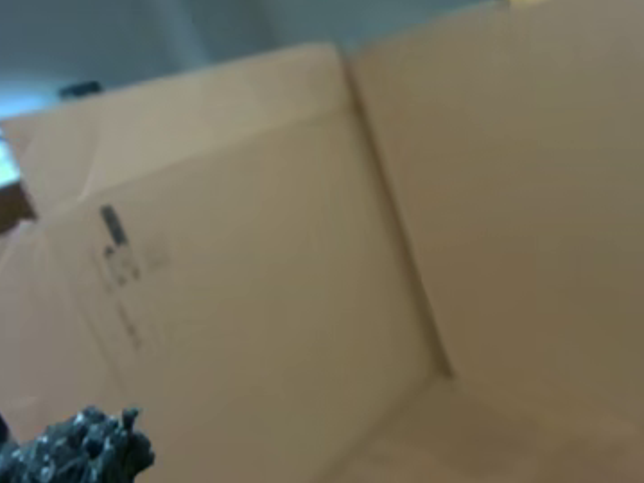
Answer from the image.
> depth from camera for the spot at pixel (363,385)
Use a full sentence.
The distance from the camera to the spot at pixel (363,385) is 126.2 centimeters.
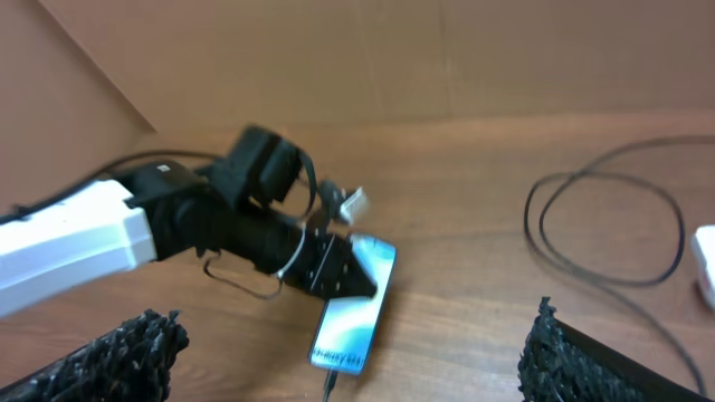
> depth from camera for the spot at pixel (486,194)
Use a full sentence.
The distance from the camera to the spot at pixel (486,194) is 59.6 centimeters.
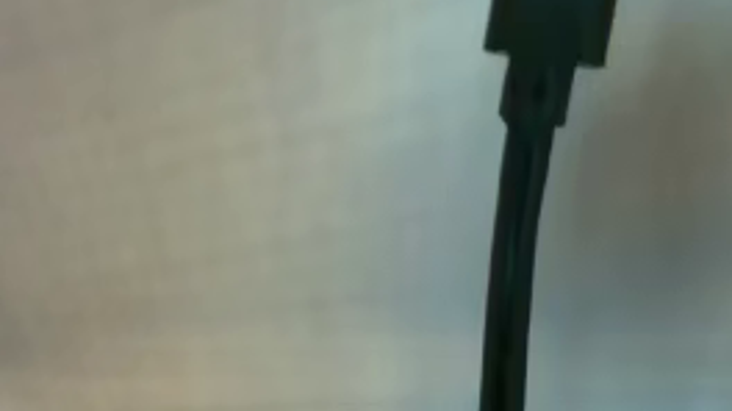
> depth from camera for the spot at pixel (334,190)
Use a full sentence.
The distance from the camera to the spot at pixel (334,190) is 20.5 centimeters.
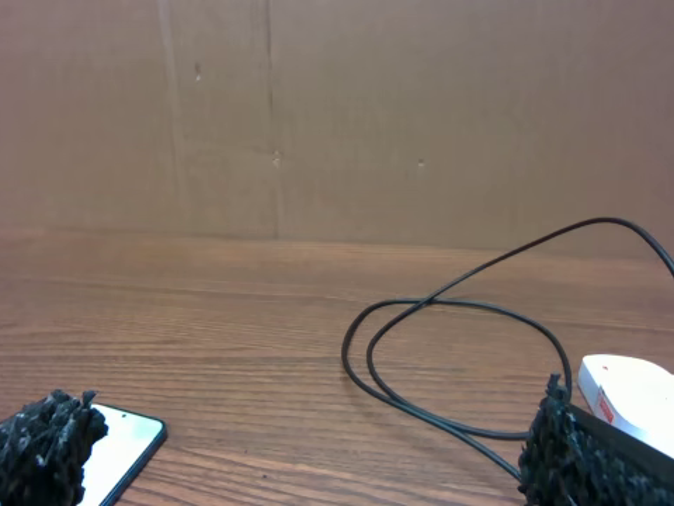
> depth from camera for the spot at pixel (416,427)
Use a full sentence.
The distance from the camera to the spot at pixel (416,427) is 34.0 centimeters.
